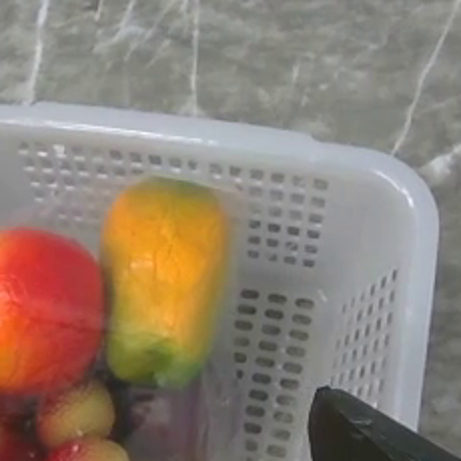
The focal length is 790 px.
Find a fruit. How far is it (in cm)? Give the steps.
Position in the image: (31, 335)
Edges: (32, 229), (32, 395)
Apparent size = 395 − 229 = 166 px
Real size ≈ 7.0 cm
Distance = focal length × real size ÷ apparent size = 790 × 7.0 ÷ 166 = 33.3 cm
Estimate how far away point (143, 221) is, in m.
0.35
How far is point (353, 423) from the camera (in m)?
0.12
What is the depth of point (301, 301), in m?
0.46
